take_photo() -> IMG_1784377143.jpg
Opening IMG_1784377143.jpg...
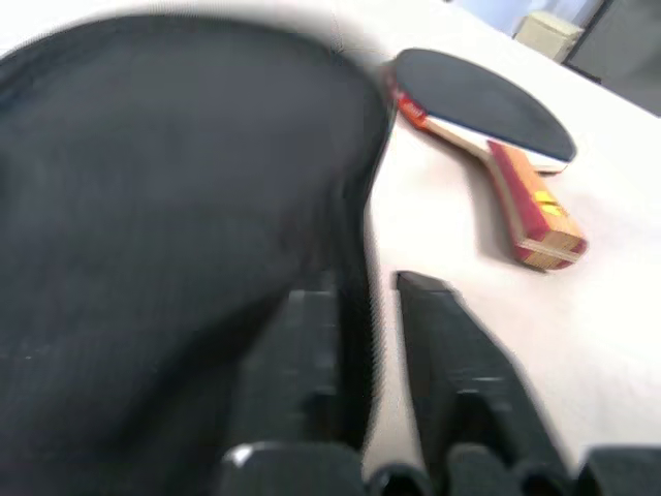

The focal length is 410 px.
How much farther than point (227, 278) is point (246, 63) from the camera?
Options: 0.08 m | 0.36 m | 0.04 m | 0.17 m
0.08 m
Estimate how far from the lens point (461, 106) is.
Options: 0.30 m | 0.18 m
0.30 m
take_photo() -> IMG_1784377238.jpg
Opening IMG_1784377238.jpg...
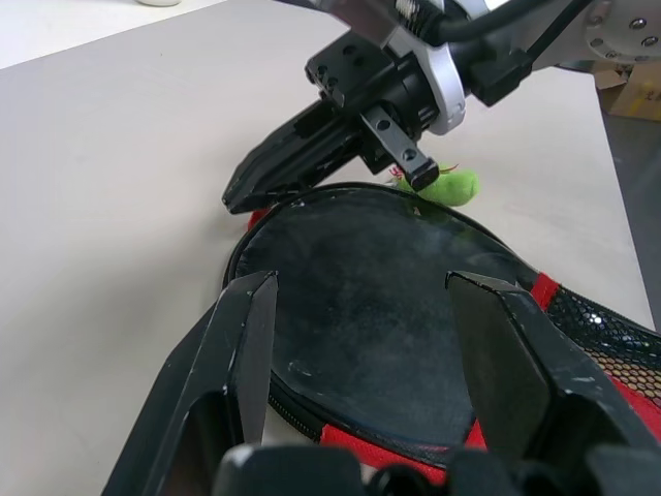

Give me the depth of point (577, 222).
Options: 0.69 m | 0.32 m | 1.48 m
0.32 m
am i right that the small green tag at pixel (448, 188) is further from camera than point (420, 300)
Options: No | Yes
Yes
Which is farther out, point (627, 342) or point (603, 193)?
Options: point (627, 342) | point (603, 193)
point (603, 193)
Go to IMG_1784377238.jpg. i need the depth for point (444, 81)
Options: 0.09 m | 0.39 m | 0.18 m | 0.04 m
0.18 m
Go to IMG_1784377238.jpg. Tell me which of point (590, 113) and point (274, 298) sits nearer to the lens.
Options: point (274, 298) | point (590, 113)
point (274, 298)
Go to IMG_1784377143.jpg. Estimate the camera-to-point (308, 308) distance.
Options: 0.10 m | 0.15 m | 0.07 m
0.07 m
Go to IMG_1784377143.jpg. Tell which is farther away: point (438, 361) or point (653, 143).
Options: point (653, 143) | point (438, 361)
point (653, 143)
